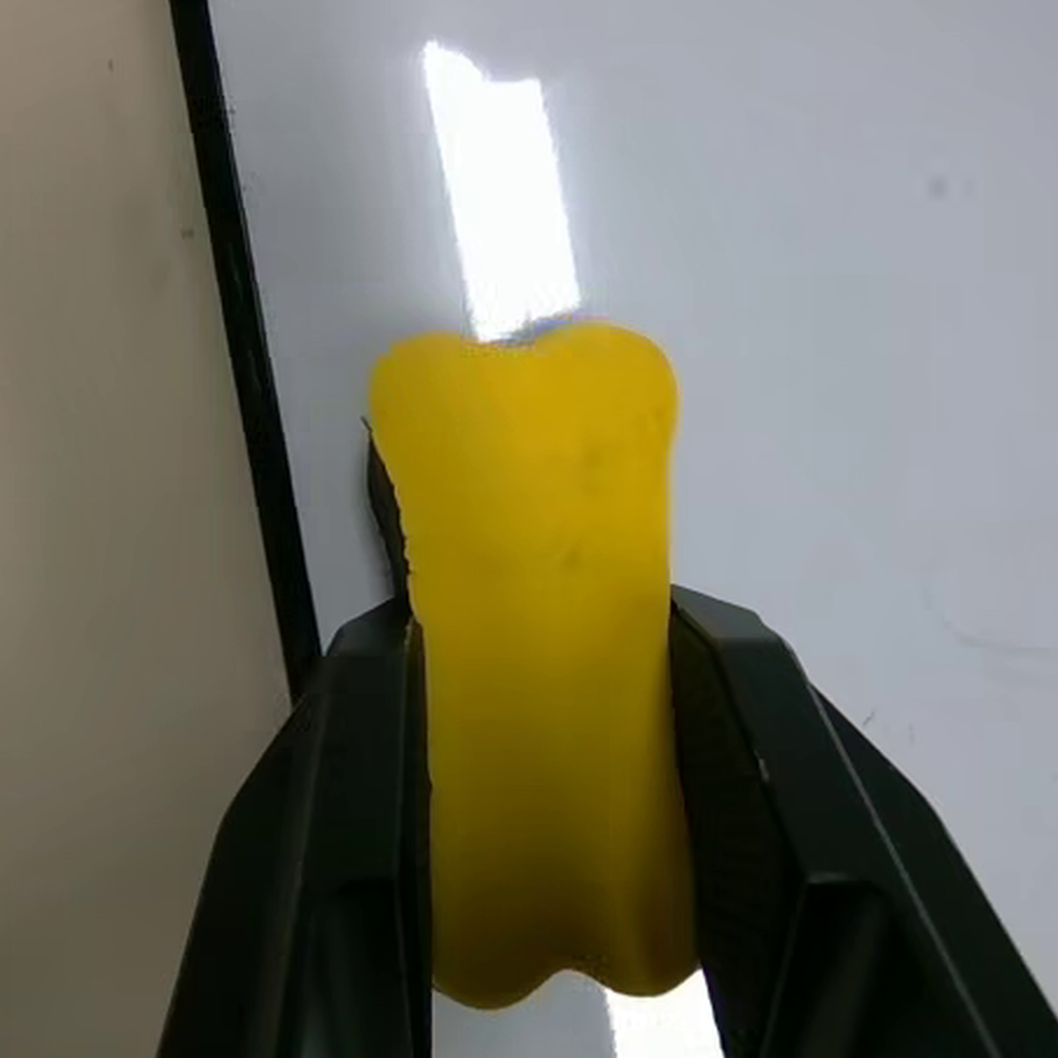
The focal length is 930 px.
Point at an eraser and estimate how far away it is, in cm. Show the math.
Location: (538, 662)
Edge pixels: (520, 344), (567, 968)
Apparent size = √((567 - 520)² + (968 - 344)²) = 626 px
True size ≈ 5.8 cm
Distance = focal length × true size / apparent size = 930 × 5.8 / 626 = 8.6 cm
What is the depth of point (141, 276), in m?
0.10
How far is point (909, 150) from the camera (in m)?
0.12
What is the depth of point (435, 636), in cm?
8.5
